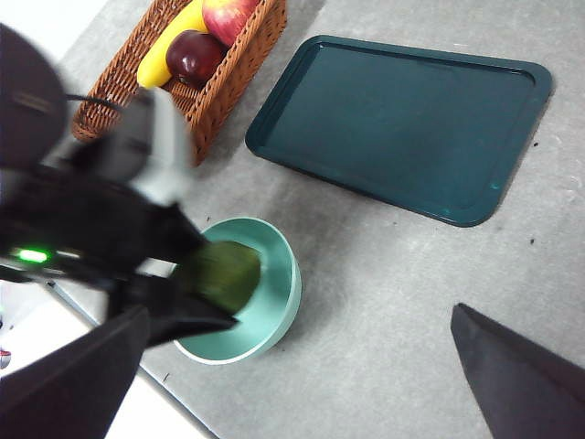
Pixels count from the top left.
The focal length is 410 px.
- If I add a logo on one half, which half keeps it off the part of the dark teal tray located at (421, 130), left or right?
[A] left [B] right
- A
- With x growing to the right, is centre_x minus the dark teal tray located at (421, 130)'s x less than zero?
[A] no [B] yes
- B
